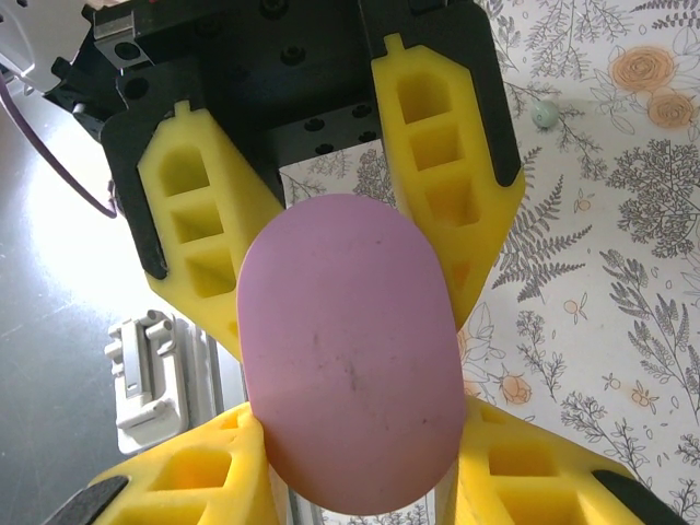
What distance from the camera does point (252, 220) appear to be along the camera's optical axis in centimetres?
9.8

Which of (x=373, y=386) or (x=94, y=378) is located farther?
(x=94, y=378)

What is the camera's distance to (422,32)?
8.9cm

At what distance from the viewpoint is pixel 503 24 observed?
36.8 cm

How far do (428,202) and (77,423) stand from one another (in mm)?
435

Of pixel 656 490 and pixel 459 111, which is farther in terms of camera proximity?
pixel 656 490

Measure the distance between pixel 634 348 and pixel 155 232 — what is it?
0.917ft

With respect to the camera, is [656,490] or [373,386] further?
[656,490]

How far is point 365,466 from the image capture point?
2.96 inches

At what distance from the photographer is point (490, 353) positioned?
288 millimetres

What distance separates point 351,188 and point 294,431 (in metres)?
0.306

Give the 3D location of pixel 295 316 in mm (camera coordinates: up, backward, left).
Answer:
(-10, -78, 10)

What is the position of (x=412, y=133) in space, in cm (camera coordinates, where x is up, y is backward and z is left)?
(2.7, -9.0, -1.3)

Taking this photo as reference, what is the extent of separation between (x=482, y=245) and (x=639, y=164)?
0.274 m

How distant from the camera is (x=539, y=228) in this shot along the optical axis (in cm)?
30.3

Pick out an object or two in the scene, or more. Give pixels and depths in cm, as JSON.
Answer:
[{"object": "case", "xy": [345, 350], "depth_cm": 7.6}]

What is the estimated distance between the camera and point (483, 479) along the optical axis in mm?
61

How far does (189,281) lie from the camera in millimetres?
95
